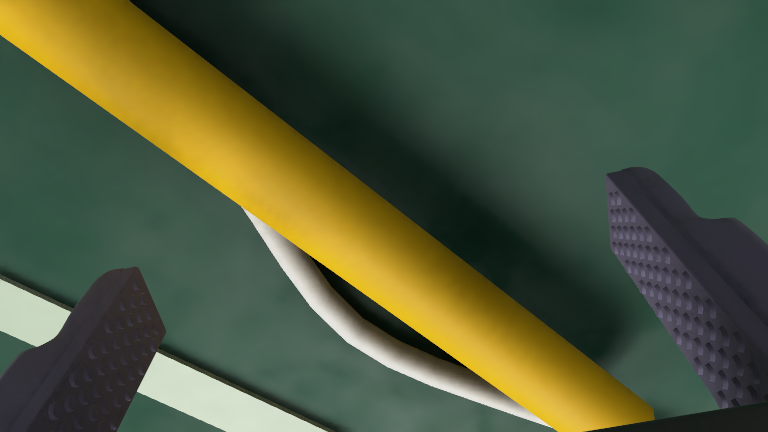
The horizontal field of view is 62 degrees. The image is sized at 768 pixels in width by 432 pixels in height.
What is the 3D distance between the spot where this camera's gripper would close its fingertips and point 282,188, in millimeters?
30

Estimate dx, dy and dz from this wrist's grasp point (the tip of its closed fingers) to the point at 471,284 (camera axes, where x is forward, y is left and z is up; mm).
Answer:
(30, -28, -10)

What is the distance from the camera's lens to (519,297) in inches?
8.60

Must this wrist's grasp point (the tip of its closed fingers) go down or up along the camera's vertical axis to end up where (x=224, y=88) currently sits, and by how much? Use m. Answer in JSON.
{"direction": "up", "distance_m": 0.041}

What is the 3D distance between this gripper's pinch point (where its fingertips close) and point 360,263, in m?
0.021

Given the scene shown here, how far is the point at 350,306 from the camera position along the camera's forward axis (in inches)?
8.43

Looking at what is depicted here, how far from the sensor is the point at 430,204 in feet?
0.666

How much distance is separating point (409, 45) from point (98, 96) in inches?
3.27

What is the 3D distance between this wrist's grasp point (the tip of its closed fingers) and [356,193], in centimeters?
2.5

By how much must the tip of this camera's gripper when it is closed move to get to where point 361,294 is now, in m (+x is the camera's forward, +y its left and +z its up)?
(0.065, 0.005, -0.017)

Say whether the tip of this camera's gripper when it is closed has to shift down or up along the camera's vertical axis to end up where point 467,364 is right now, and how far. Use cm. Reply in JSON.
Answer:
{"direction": "down", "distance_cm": 3.5}

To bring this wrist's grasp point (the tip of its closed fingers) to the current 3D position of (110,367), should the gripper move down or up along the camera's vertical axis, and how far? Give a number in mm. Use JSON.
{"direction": "down", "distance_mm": 22}

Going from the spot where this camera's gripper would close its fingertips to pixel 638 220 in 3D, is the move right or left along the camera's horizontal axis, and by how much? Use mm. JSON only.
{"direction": "right", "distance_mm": 53}

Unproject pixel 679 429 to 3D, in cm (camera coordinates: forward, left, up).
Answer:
(6.0, -2.8, -2.0)

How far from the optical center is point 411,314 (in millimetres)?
181

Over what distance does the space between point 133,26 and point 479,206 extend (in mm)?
112

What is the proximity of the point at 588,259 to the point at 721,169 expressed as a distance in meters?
0.049

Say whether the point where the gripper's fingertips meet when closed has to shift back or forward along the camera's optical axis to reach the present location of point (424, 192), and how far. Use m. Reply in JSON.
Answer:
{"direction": "forward", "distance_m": 0.049}

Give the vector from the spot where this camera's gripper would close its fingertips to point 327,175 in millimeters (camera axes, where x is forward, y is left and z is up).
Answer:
(15, 12, 20)

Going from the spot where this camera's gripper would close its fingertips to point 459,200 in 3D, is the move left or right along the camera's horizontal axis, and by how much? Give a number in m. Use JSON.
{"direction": "right", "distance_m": 0.026}
